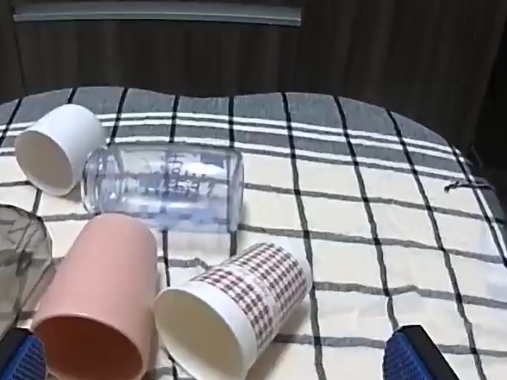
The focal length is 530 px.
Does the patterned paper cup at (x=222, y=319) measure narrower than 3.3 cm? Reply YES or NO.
NO.
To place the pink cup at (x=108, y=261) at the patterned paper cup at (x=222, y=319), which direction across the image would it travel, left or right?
Right.
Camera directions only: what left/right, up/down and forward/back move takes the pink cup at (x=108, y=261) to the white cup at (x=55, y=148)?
Left 6.8 cm, up 8.1 cm and forward 10.9 cm.
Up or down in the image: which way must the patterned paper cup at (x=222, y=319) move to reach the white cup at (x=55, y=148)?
Up.
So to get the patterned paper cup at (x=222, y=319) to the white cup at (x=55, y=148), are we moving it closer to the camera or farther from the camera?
Farther.
